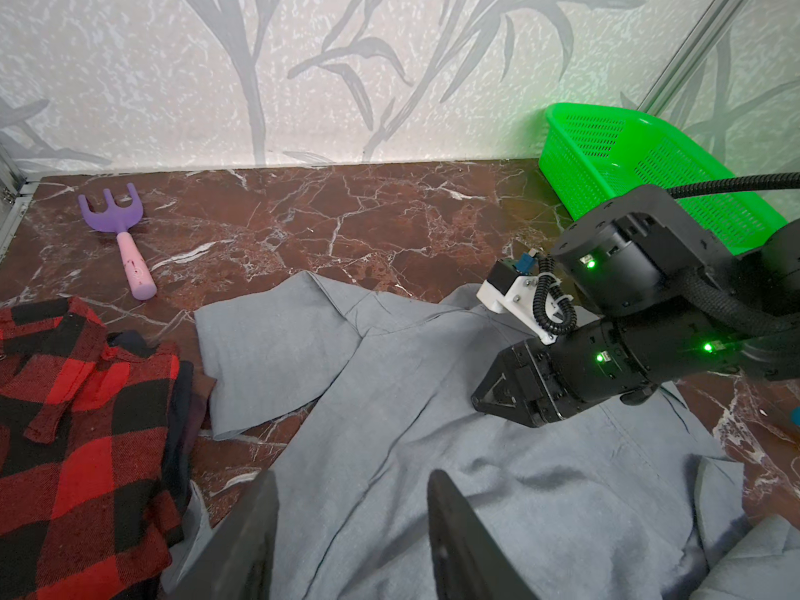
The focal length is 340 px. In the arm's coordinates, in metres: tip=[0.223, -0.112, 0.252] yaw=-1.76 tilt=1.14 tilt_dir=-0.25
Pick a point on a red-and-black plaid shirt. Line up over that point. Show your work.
Red-and-black plaid shirt: pixel (26, 505)
Where the gripper would land: (315, 555)
Error right in the picture ≈ -0.194 m
Error up in the picture ≈ 0.022 m
Picture right, in the arm's axes = (cos(yaw), sin(yaw)) = (cos(-1.76), sin(-1.76)) = (-0.188, -0.982)
Picture up, in the arm's axes = (-sin(yaw), cos(yaw)) = (0.982, -0.188)
Move = error right × picture right + error up × picture up = -0.194 × (-0.188, -0.982) + 0.022 × (0.982, -0.188) = (0.058, 0.186) m
Target = tip + move = (0.223, -0.112) + (0.058, 0.186) = (0.281, 0.074) m
Length of the move = √(0.058² + 0.186²) = 0.195 m
Lined up to begin with (within 0.02 m)? 0.195 ≥ 0.02, so no
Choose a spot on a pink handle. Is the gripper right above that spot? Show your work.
Pink handle: pixel (136, 271)
Where the gripper would land: (315, 555)
Error right in the picture ≈ -0.232 m
Error up in the picture ≈ 0.262 m
Picture right, in the arm's axes = (cos(yaw), sin(yaw)) = (cos(-1.76), sin(-1.76)) = (-0.188, -0.982)
Picture up, in the arm's axes = (-sin(yaw), cos(yaw)) = (0.982, -0.188)
Move = error right × picture right + error up × picture up = -0.232 × (-0.188, -0.982) + 0.262 × (0.982, -0.188) = (0.301, 0.179) m
Target = tip + move = (0.223, -0.112) + (0.301, 0.179) = (0.524, 0.067) m
Length of the move = √(0.301² + 0.179²) = 0.350 m
Lined up (within 0.02 m)? 0.350 ≥ 0.02, so no
